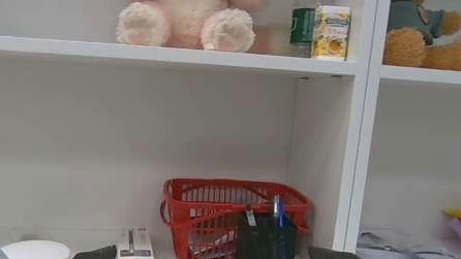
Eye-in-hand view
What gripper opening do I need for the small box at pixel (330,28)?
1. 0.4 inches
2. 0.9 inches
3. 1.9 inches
3
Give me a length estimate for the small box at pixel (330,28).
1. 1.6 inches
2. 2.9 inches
2
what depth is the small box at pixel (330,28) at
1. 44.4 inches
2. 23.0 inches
2
